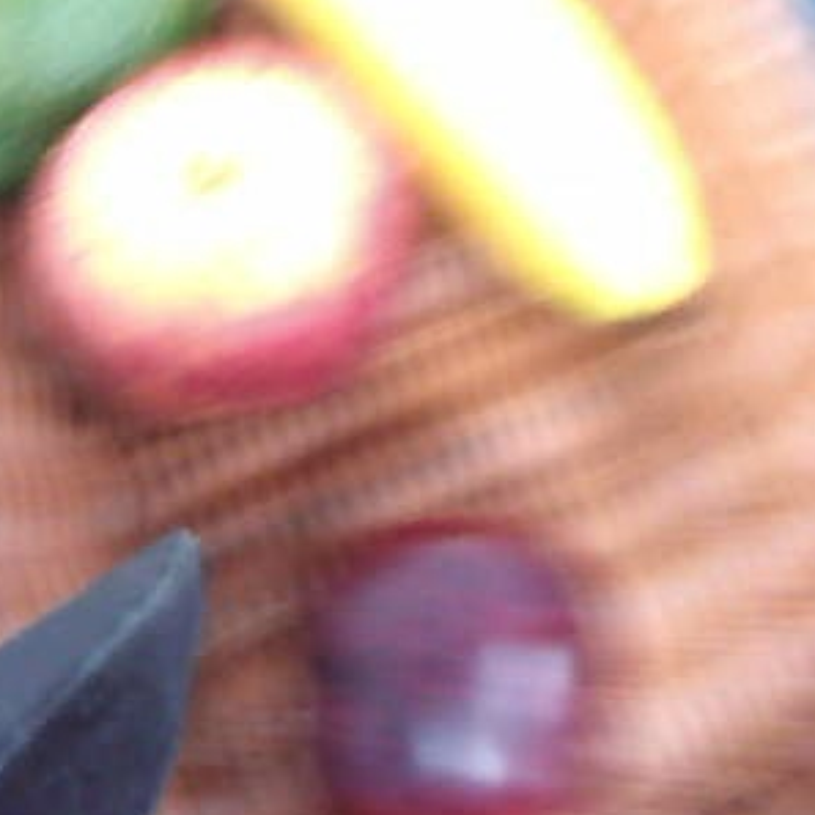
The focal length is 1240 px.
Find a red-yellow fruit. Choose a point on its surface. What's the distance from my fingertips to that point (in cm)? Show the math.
Where the fingertips would meet: at (538, 561), depth ≈ 12.3 cm
Red-yellow fruit: at (218, 226), depth ≈ 22.6 cm
Ahead = object depth - fingertip depth = 22.6 - 12.3 = 10.3 cm
Right of the fingertips ≈ -5.7 cm
Down from the fingertips ≈ -3.6 cm
Total distance = sqrt(ahead^2 + right^2 + down^2) = sqrt(10.3^2 + (-5.7)^2 + (-3.6)^2) = 12.3 cm
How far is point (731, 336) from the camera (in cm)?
27.2
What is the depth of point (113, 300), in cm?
22.5
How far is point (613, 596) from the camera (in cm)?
27.3
